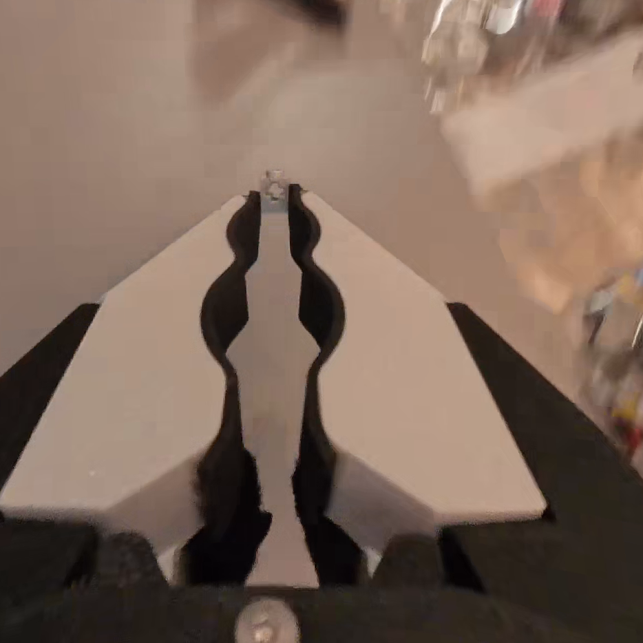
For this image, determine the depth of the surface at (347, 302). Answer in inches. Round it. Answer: Approximately 4 in.
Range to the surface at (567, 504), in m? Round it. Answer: Approximately 0.07 m.
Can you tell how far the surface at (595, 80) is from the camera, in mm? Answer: Approximately 278 mm.
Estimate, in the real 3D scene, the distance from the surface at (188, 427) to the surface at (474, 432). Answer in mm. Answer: Approximately 38 mm.
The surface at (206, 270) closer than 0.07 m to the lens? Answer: No.
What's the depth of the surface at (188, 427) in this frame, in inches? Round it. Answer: Approximately 3 in.
